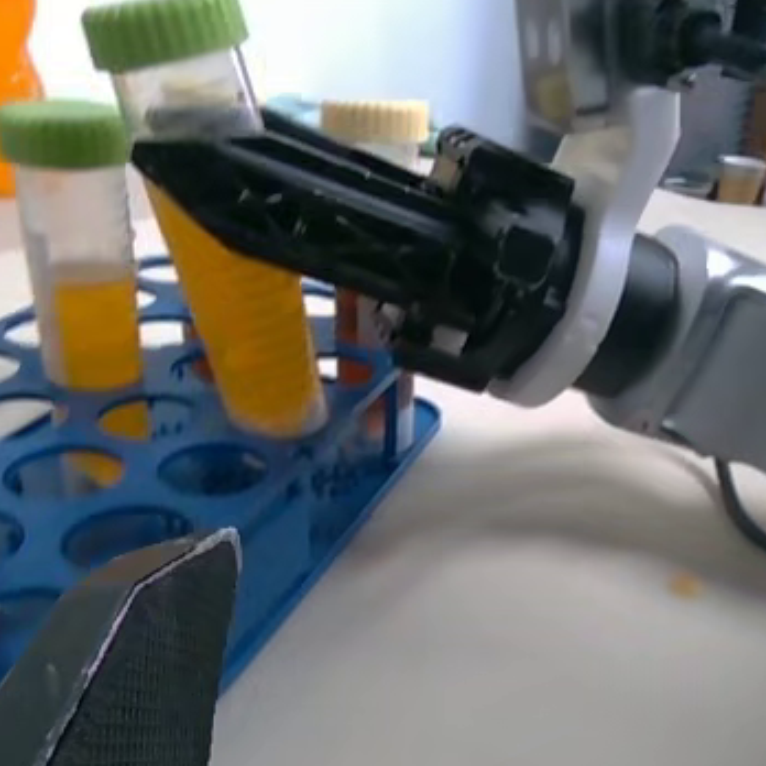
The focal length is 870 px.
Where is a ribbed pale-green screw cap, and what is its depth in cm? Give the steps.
Location: (174, 27)
Edges: (88, 43), (240, 15)
Size in pixels = sqrt((240 - 88)**2 + (43 - 15)**2) = 155 px
Real size ~ 3.3 cm
Distance = focal length * real size / size in pixels = 870 * 3.3 / 155 = 18.5 cm
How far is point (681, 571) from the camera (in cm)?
26.8
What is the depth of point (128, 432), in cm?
24.9
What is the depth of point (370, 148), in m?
0.261
